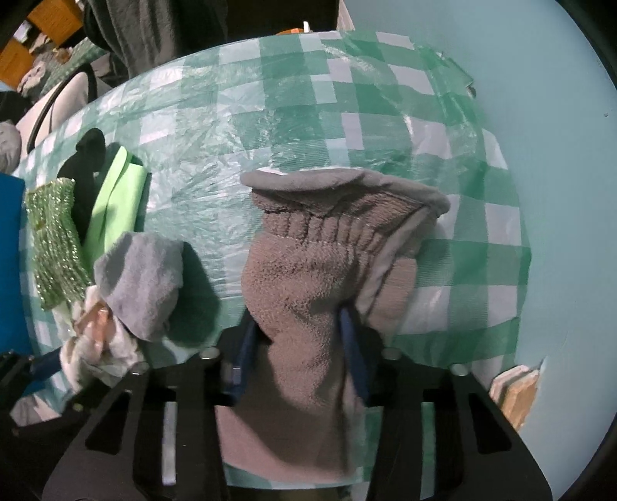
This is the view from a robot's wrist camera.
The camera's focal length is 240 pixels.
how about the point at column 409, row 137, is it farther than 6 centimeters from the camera Yes
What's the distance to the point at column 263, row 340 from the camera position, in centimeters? 10.9
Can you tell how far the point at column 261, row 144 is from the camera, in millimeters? 140
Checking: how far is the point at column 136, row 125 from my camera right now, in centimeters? 14.6
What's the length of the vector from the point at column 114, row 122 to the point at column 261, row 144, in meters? 0.157
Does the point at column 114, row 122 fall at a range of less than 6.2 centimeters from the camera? No
